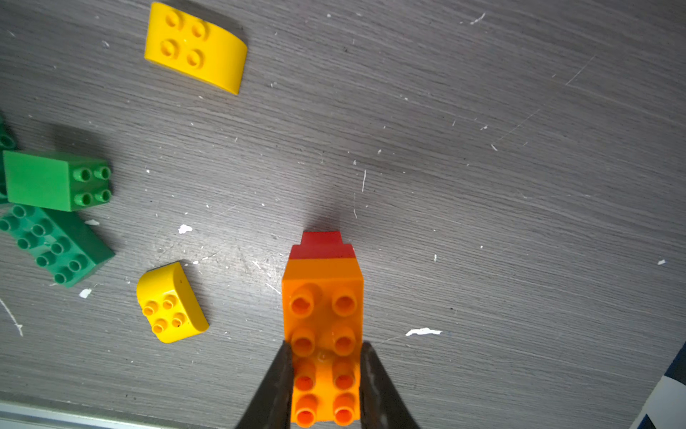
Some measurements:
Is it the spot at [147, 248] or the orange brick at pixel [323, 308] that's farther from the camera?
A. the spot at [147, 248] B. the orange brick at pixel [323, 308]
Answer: A
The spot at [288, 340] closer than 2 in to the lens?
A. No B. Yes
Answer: A
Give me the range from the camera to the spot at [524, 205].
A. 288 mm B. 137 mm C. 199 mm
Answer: C
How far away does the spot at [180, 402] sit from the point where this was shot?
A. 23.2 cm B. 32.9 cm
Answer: A
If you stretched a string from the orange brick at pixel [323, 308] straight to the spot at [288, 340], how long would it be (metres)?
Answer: 0.018 m.
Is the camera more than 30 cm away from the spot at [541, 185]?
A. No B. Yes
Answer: A
